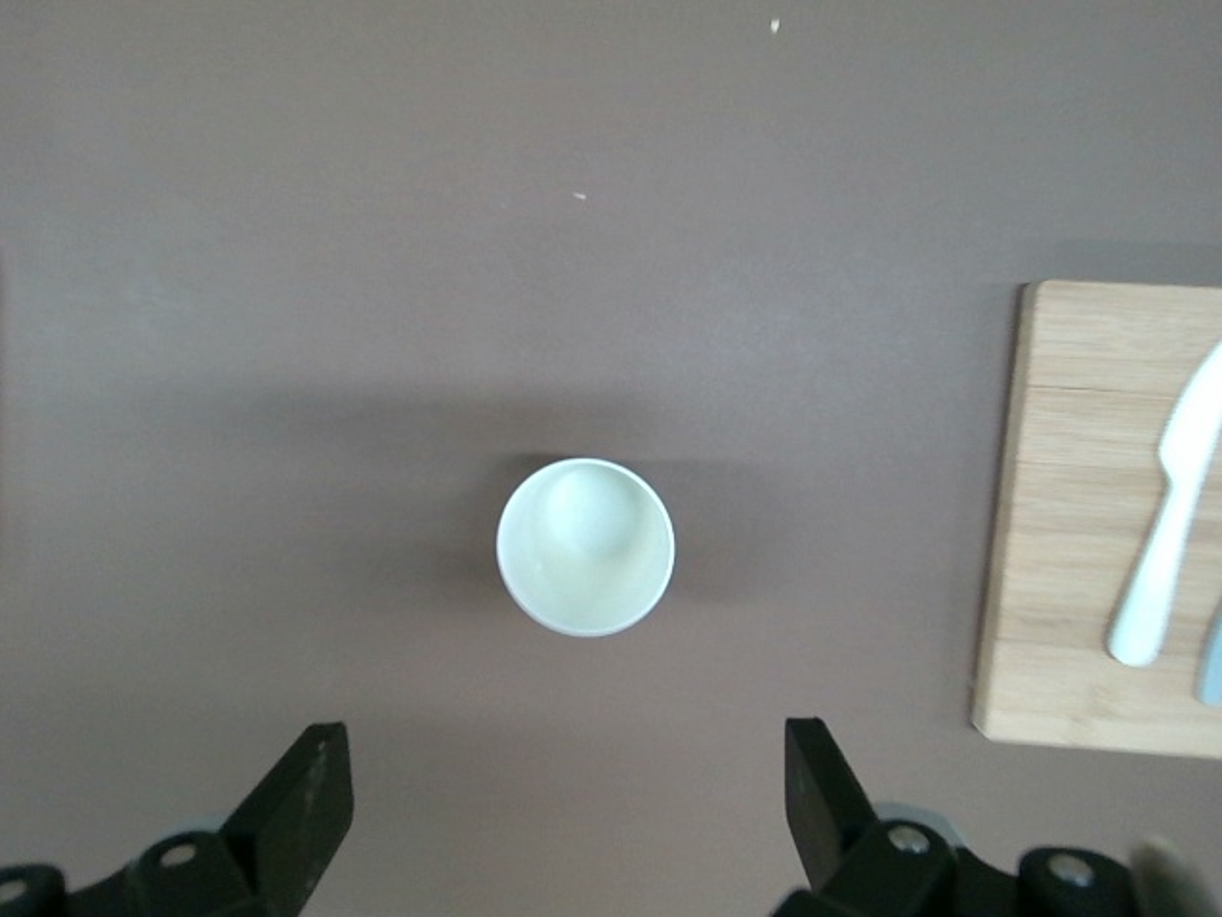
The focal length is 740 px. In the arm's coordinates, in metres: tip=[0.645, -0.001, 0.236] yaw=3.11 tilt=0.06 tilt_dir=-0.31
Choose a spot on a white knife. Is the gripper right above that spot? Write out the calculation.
White knife: pixel (1169, 509)
Going straight down, the gripper lands at: (616, 531)
Gap right in the image ≈ 0.277 m
Gap up in the image ≈ 0.012 m
Image right, in the arm's axes = (cos(yaw), sin(yaw)) = (cos(3.11), sin(3.11)) = (-1.000, 0.032)
Image up, in the arm's axes = (-sin(yaw), cos(yaw)) = (-0.032, -1.000)
Move = gap right × image right + gap up × image up = 0.277 × (-1.000, 0.032) + 0.012 × (-0.032, -1.000) = (-0.277, -0.003) m
Target = tip + move = (0.645, -0.001) + (-0.277, -0.003) = (0.368, -0.004) m
Distance to move = √((-0.277)² + (-0.003)²) = 0.277 m
Lined up (within 0.02 m)? 0.277 ≥ 0.02, so no
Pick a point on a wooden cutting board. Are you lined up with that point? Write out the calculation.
Wooden cutting board: pixel (1096, 516)
Going straight down, the gripper lands at: (616, 531)
Gap right in the image ≈ 0.243 m
Gap up in the image ≈ 0.008 m
Image right, in the arm's axes = (cos(yaw), sin(yaw)) = (cos(3.11), sin(3.11)) = (-1.000, 0.032)
Image up, in the arm's axes = (-sin(yaw), cos(yaw)) = (-0.032, -1.000)
Move = gap right × image right + gap up × image up = 0.243 × (-1.000, 0.032) + 0.008 × (-0.032, -1.000) = (-0.243, 0.000) m
Target = tip + move = (0.645, -0.001) + (-0.243, 0.000) = (0.402, -0.001) m
Distance to move = √((-0.243)² + 0.000²) = 0.243 m
Lined up (within 0.02 m)? 0.243 ≥ 0.02, so no
